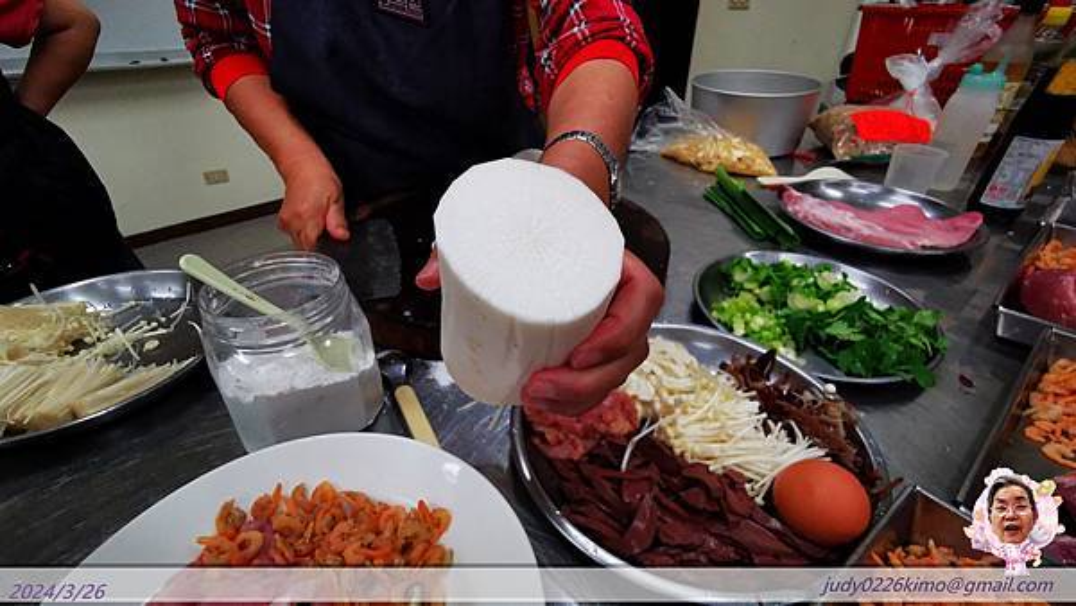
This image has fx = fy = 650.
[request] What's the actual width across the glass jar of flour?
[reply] 10.2 cm.
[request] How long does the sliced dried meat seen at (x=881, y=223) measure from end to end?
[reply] 20.6 cm.
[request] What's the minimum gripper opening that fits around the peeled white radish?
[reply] 8.8 cm.
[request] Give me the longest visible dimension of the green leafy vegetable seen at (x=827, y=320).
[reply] 18.7 cm.
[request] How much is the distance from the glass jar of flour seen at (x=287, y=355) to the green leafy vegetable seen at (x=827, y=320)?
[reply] 42.2 cm.
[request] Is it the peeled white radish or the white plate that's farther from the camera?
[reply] The white plate.
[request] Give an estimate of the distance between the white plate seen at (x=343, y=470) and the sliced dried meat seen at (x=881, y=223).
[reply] 62.1 cm.
